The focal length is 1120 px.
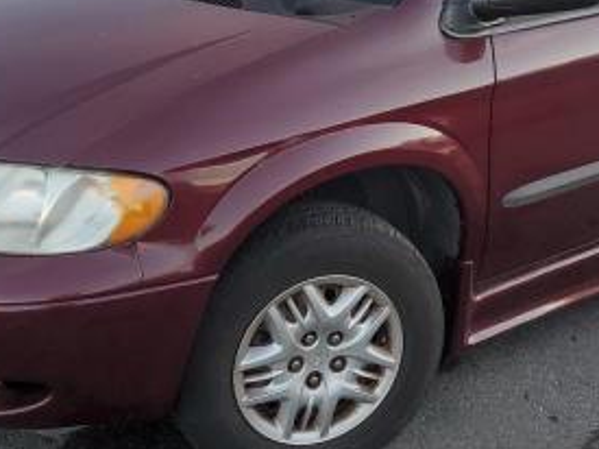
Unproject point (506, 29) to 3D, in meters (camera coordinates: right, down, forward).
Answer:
(0.53, -0.50, 2.81)

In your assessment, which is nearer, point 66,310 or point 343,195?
point 66,310

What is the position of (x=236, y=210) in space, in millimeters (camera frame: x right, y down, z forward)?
(-134, -32, 2411)

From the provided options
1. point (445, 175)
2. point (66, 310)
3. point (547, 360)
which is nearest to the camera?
point (66, 310)

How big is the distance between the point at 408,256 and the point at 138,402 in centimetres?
72

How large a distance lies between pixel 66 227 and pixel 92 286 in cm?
13

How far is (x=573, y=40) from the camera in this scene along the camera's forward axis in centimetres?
295

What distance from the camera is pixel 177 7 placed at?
9.12 feet

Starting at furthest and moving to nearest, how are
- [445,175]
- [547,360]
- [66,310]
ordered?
[547,360]
[445,175]
[66,310]

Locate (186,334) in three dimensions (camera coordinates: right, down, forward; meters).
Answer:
(-0.24, 0.23, 2.45)

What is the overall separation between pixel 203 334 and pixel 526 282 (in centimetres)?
107

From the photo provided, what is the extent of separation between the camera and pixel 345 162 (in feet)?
8.36

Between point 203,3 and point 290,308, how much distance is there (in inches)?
31.4

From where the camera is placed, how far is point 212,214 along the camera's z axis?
2.39 meters

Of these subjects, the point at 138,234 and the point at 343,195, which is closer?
the point at 138,234

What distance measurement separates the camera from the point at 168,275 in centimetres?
237

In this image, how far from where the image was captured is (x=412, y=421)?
3.09 m

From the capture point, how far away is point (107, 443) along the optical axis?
9.73 ft

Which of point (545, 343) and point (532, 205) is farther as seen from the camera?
point (545, 343)

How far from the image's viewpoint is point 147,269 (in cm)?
234

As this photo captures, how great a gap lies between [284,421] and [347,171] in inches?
24.7

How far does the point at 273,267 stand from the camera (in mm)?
2501

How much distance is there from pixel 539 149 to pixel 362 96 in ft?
2.08
